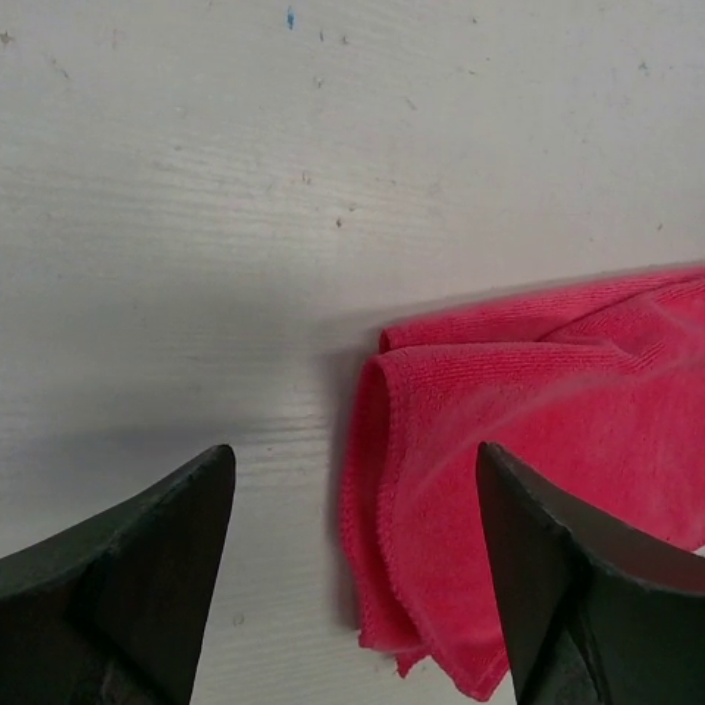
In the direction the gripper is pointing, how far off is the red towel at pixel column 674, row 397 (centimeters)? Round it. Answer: 8 cm
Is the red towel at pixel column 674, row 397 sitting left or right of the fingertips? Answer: right
